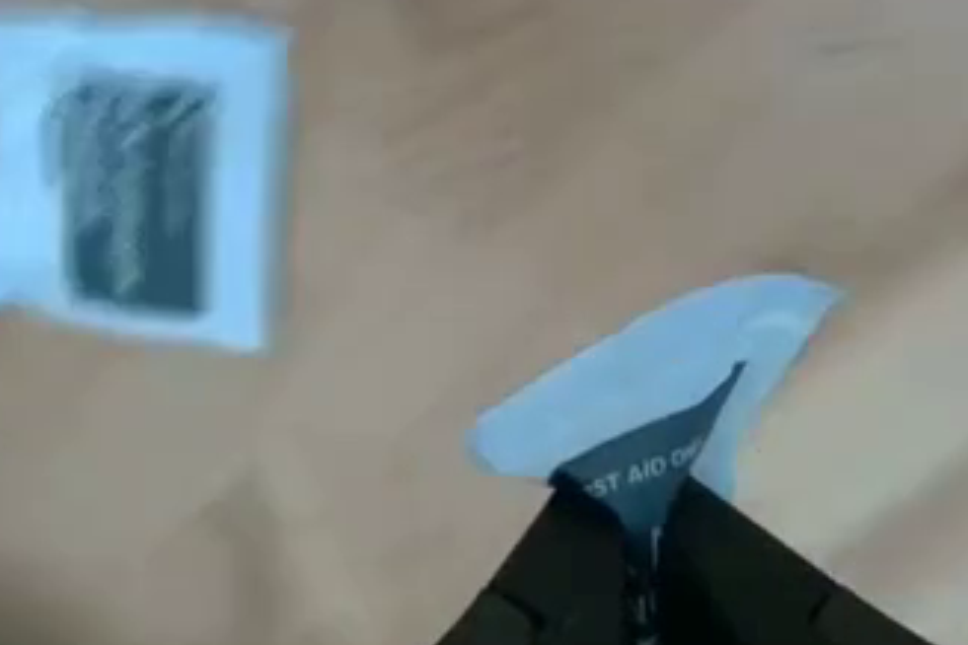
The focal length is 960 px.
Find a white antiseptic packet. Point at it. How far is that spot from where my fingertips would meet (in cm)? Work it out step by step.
Where the fingertips would meet: at (621, 500), depth ≈ 11.0 cm
White antiseptic packet: at (81, 125), depth ≈ 13.9 cm
Ahead = object depth − fingertip depth = 13.9 − 11.0 = 2.9 cm
Right of the fingertips ≈ -7.6 cm
Down from the fingertips ≈ -4.9 cm
Straight-line distance = √(ahead² + right² + down²) = √(2.9² + (-7.6)² + (-4.9)²) = 9.5 cm
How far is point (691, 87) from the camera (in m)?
0.14
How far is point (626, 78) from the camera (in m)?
0.14
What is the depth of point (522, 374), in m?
0.16
